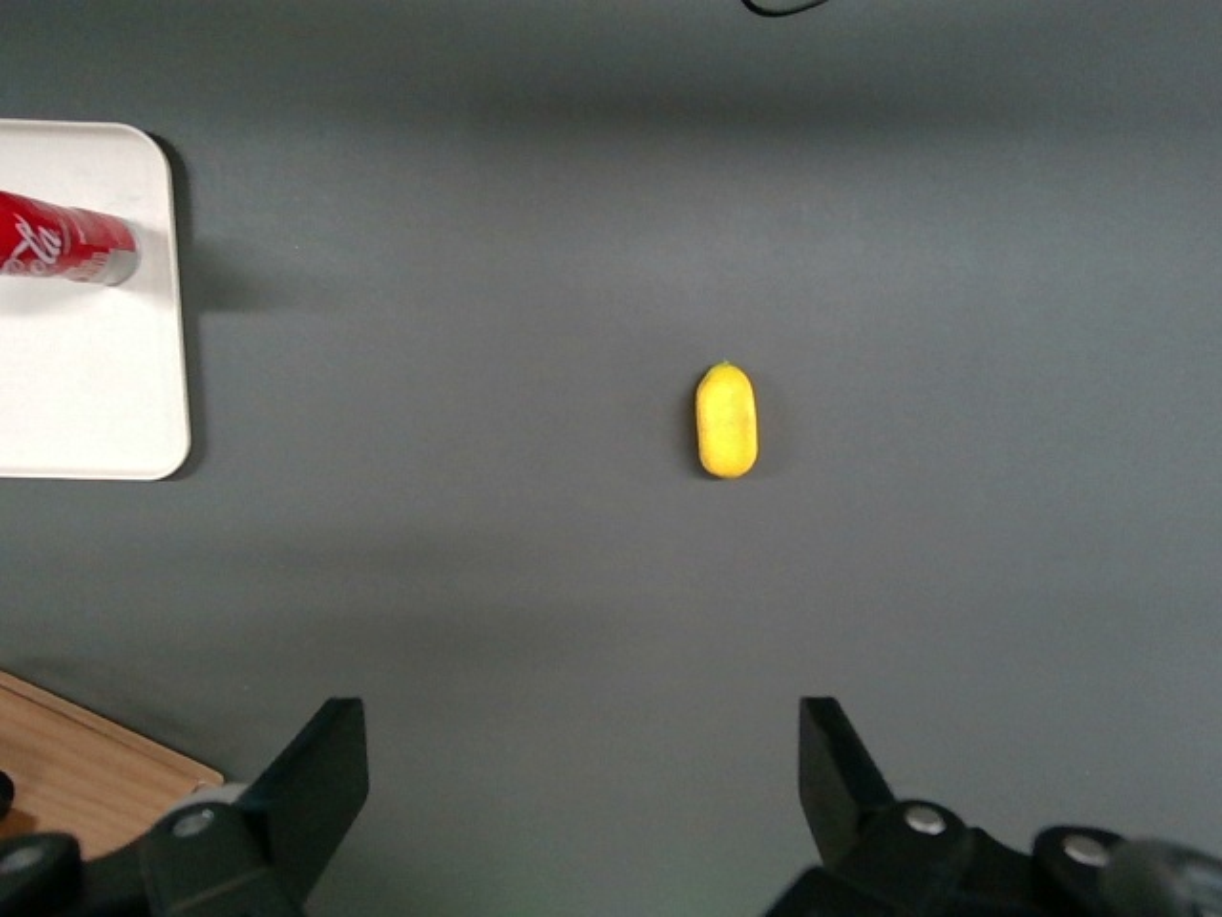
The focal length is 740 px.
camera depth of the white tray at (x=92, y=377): 570 mm.
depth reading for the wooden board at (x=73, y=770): 572 mm.
